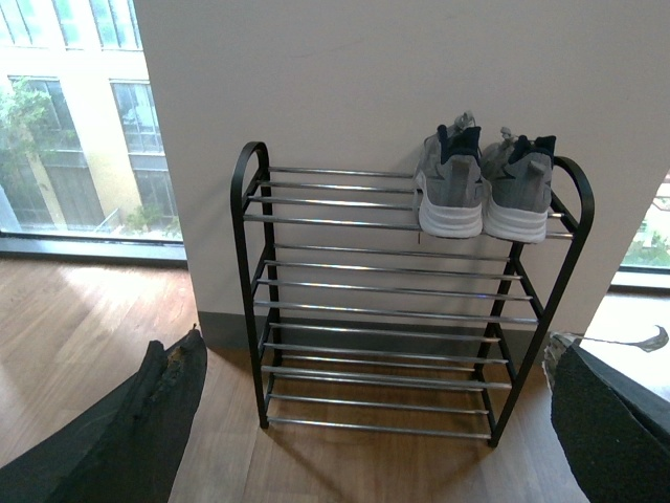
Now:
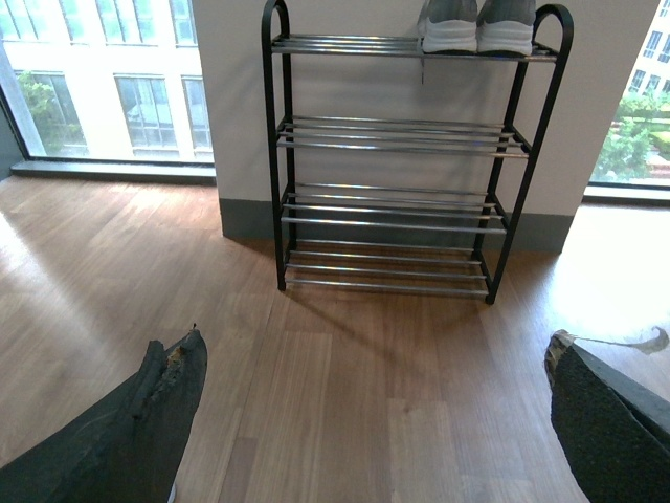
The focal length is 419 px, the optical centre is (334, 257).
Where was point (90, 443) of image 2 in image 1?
on the gripper
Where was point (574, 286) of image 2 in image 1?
hidden
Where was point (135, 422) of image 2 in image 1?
on the gripper
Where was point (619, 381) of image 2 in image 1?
on the gripper
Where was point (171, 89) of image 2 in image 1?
hidden
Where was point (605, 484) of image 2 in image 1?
on the gripper
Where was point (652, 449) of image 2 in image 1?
on the gripper
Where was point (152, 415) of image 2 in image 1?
on the gripper
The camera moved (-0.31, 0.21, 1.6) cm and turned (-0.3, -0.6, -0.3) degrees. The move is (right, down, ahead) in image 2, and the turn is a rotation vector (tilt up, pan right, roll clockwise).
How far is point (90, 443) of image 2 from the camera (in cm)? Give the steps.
Same point in image 1: it moves with the camera, so can't triangulate
Depth by eye ≈ 6.3 cm
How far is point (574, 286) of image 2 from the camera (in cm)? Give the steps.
Same point in image 1: hidden, so can't triangulate
Depth by eye ≈ 96.2 cm
